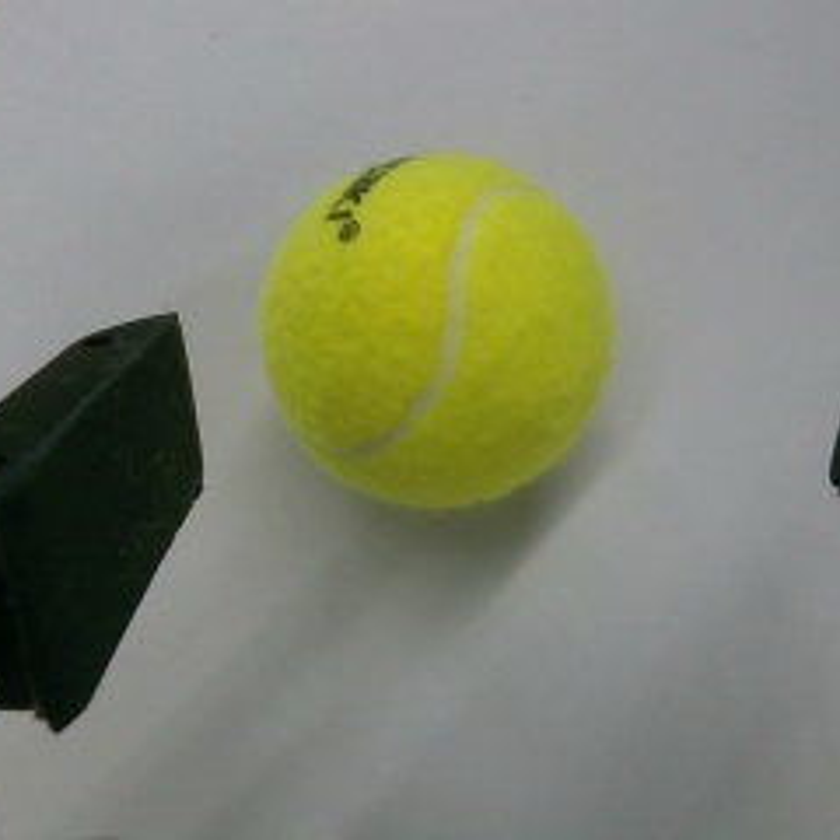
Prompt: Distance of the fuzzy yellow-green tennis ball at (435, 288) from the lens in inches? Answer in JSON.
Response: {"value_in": 4.5}

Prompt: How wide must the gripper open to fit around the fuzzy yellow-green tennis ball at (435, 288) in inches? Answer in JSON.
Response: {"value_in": 2.4}

